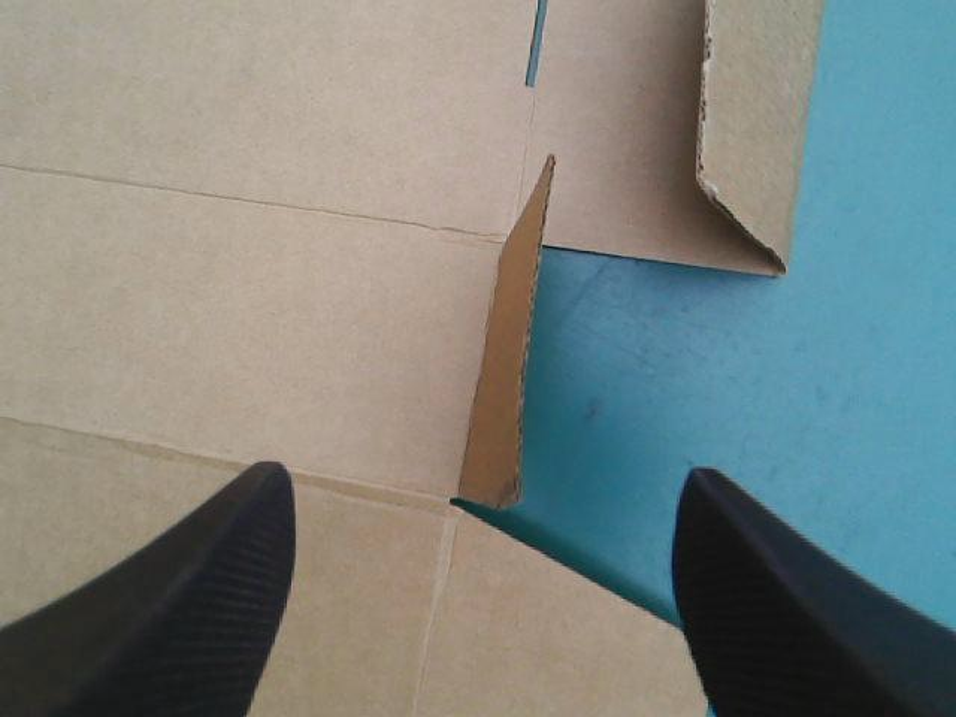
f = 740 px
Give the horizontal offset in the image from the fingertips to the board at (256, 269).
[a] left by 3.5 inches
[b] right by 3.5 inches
a
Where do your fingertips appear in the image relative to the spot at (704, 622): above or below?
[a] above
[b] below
a
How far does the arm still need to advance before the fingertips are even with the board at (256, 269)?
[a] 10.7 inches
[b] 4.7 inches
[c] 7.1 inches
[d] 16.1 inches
c
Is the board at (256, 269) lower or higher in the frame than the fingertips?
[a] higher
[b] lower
a
